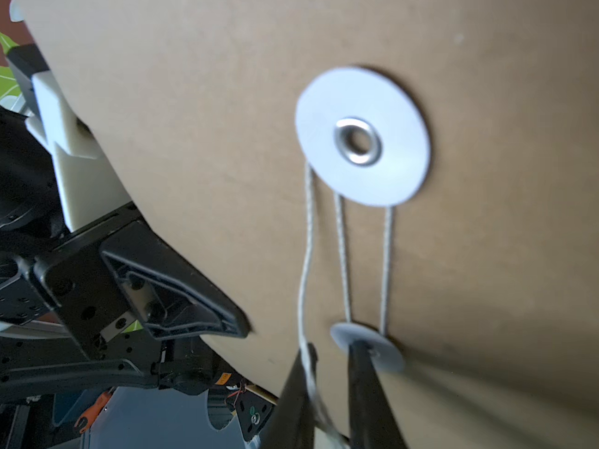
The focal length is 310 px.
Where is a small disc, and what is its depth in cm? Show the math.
Position in the image: (347, 331)
Edges: (332, 326), (403, 366)
Size in pixels = √((403 - 332)² + (366 - 326)²) = 81 px
Real size ≈ 2.3 cm
Depth = focal length · real size / size in pixels = 310 · 2.3 / 81 = 8.8 cm
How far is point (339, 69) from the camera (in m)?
0.048
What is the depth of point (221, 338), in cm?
18.5
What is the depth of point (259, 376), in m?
0.201
